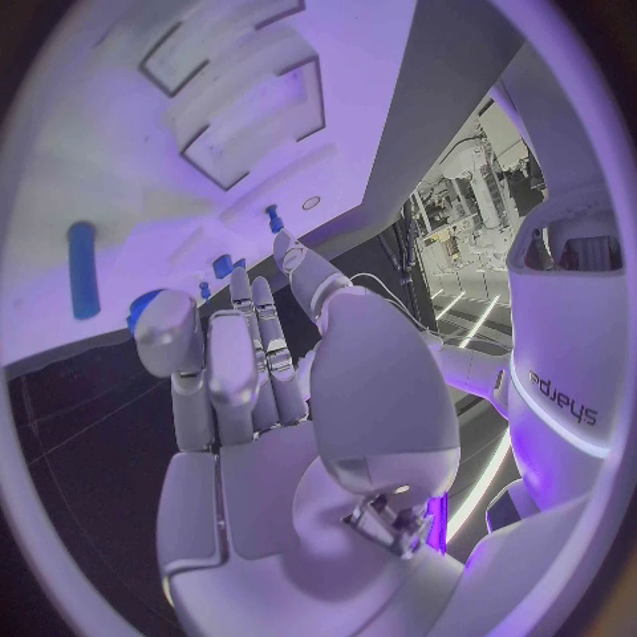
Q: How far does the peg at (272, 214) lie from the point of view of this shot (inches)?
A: Approx. 6.1 inches
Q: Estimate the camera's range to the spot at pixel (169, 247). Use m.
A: Approx. 0.123 metres
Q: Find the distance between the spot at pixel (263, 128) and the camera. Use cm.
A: Approx. 6.4 centimetres
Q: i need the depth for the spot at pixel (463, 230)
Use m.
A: Approx. 2.532 metres
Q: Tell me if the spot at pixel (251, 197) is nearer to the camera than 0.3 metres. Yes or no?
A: Yes
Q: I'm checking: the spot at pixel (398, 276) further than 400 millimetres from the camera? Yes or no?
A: Yes
